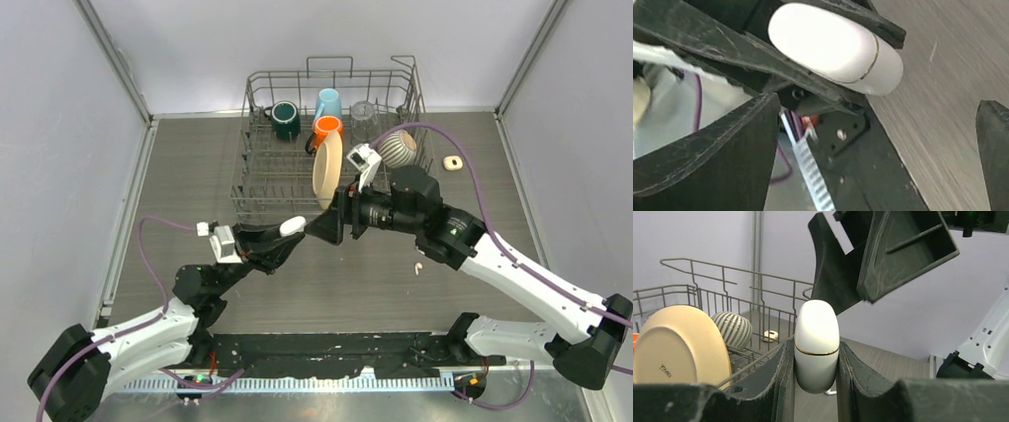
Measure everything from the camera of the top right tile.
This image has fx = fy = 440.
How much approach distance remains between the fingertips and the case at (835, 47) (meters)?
0.020
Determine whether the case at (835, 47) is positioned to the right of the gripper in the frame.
No
